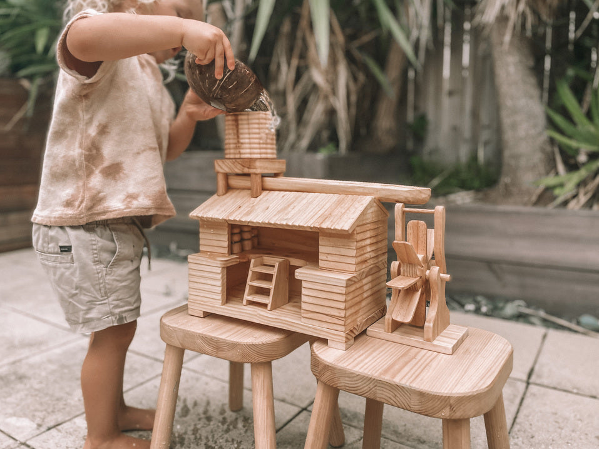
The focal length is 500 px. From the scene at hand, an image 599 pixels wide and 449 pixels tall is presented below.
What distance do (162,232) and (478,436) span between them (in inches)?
109

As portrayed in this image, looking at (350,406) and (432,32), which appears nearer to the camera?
(350,406)

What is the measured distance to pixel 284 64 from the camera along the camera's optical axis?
313cm

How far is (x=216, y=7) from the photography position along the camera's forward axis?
2996 millimetres

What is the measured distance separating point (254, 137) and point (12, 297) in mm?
2138

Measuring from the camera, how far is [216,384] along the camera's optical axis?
1.69 meters

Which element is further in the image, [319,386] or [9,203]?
[9,203]

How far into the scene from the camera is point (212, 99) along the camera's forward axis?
3.45 ft

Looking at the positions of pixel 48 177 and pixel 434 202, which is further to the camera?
pixel 434 202

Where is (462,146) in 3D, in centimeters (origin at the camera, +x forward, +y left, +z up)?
(327, -107, 52)

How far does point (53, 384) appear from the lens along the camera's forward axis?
169 centimetres

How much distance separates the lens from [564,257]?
2235 millimetres

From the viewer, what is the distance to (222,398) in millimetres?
1597

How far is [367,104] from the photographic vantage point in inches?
130

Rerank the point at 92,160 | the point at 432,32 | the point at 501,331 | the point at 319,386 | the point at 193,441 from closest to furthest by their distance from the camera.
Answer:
the point at 319,386
the point at 92,160
the point at 193,441
the point at 501,331
the point at 432,32

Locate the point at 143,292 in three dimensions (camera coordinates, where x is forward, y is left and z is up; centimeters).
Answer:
(267, 83, -36)

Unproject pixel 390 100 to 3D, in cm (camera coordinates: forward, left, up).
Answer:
(328, -60, 82)

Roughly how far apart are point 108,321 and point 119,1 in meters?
0.73

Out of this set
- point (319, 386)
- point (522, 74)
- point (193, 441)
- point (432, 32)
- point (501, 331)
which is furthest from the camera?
point (432, 32)

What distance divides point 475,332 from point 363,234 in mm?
306

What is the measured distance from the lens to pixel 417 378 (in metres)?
0.83

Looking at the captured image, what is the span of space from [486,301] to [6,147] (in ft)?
11.0

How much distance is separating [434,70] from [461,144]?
1.70 ft
